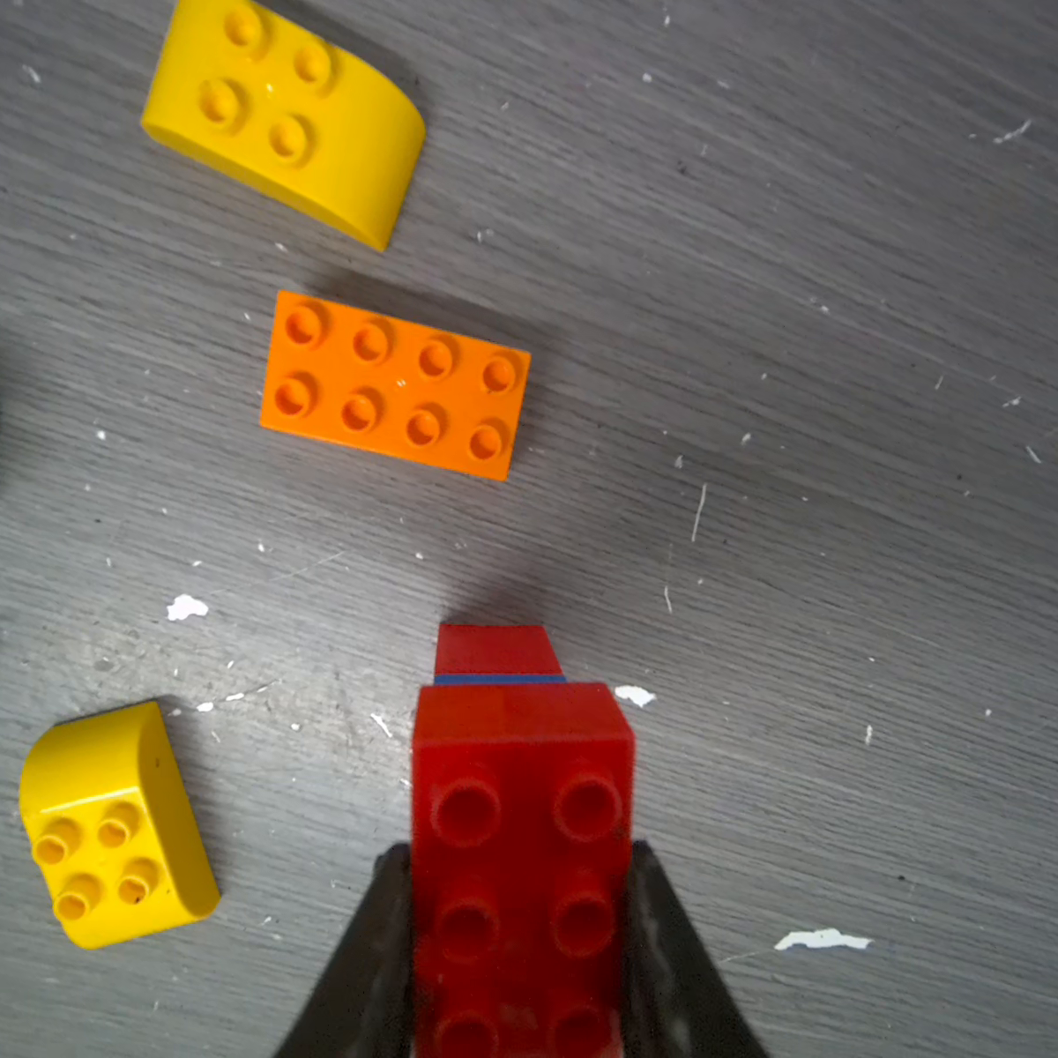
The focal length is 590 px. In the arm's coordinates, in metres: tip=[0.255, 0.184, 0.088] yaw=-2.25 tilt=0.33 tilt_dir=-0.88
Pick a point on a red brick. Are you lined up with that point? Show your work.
Red brick: at (519, 760)
Spot straight below the gripper: (527, 872)
Error right in the image ≈ -0.002 m
Error up in the image ≈ 0.024 m
Image right, in the arm's axes = (cos(yaw), sin(yaw)) = (cos(-2.25), sin(-2.25)) = (-0.628, -0.778)
Image up, in the arm's axes = (-sin(yaw), cos(yaw)) = (0.778, -0.628)
Move = error right · image right + error up · image up = -0.002 · (-0.628, -0.778) + 0.024 · (0.778, -0.628) = (0.020, -0.014) m
Target = tip + move = (0.255, 0.184) + (0.020, -0.014) = (0.275, 0.170) m
Distance to move = √(0.020² + (-0.014)²) = 0.024 m
Lined up (within 0.02 m)? 0.024 ≥ 0.02, so no
